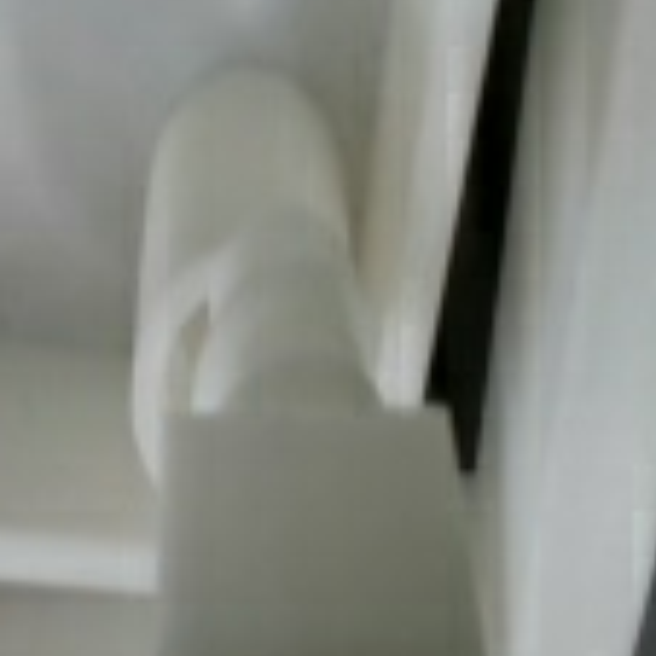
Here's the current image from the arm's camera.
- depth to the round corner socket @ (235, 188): 13 centimetres.
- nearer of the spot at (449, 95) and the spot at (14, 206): The spot at (449, 95).
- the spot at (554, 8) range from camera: 13 centimetres.
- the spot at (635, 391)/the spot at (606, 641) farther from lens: The spot at (606, 641).
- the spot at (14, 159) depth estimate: 14 centimetres.
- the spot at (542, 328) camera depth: 14 centimetres.
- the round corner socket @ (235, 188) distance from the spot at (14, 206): 4 centimetres.
